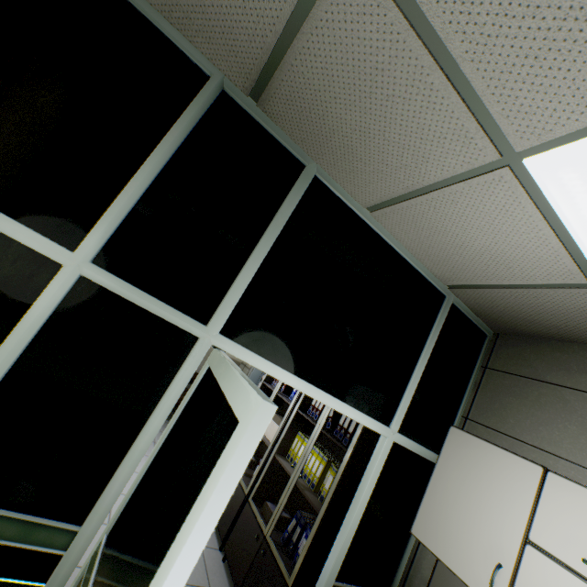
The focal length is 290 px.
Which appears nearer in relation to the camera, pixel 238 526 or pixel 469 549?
pixel 469 549

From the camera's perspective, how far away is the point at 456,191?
5.06 ft

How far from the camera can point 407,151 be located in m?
1.47

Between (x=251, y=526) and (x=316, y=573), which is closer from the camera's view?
(x=316, y=573)

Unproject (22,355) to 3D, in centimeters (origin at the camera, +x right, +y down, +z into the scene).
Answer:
(-120, 27, 129)

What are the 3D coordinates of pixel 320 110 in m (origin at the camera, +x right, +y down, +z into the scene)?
(0.14, -0.95, 1.52)

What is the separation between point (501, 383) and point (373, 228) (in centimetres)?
174

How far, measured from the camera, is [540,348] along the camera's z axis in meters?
2.40

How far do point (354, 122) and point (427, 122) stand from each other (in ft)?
1.17

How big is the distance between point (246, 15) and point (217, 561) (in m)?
4.43

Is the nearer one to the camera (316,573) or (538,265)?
(538,265)

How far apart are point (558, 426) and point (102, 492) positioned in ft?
9.39

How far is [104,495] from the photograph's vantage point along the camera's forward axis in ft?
4.64

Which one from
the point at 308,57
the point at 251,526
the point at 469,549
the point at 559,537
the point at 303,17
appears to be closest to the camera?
the point at 303,17

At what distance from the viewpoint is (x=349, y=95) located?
136cm

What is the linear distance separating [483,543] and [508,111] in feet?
7.39

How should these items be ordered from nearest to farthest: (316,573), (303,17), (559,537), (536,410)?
(303,17)
(559,537)
(536,410)
(316,573)

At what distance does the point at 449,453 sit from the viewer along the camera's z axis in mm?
2113

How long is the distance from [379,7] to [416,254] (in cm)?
156

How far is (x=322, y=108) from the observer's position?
150 centimetres

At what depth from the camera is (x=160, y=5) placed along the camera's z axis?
1439mm

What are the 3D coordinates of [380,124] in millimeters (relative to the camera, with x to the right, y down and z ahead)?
(418, -816, 1415)

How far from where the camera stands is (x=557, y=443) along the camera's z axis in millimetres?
2020
